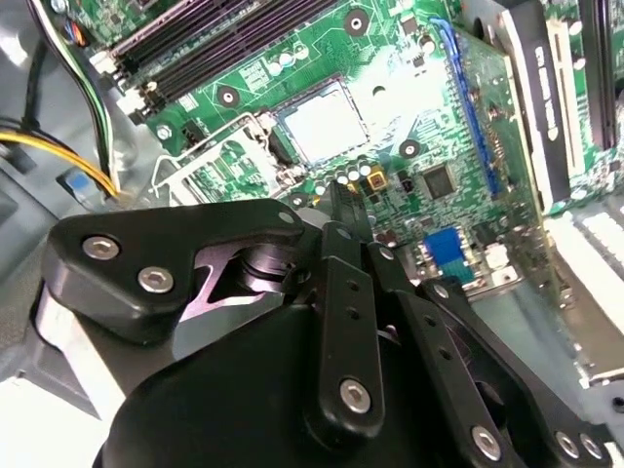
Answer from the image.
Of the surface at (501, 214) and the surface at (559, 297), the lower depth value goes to the surface at (559, 297).
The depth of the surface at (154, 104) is 7.7 inches.
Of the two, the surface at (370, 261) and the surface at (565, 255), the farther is the surface at (565, 255).
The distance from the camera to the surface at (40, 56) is 7.9 inches.
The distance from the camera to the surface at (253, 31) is 7.2 inches.
